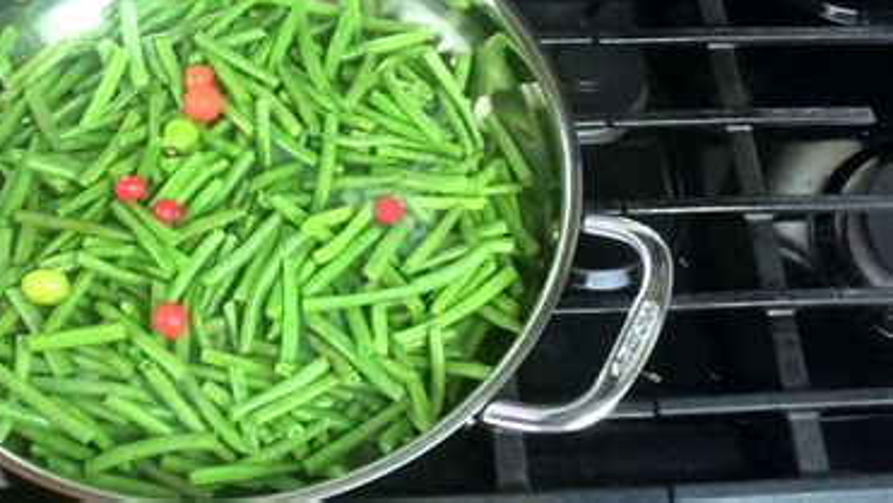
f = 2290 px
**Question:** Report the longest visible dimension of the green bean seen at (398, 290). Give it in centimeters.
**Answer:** Looks like 8.8 cm.

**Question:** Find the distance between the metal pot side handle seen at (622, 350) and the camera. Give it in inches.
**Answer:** Roughly 37.8 in from the viewpoint.

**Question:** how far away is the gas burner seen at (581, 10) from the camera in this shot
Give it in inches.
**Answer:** Somewhere near 45.6 in.

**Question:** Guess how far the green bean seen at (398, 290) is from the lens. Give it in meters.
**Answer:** Looks like 1.041 m.

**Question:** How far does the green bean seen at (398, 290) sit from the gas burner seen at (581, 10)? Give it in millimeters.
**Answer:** Estimated: 204 mm.

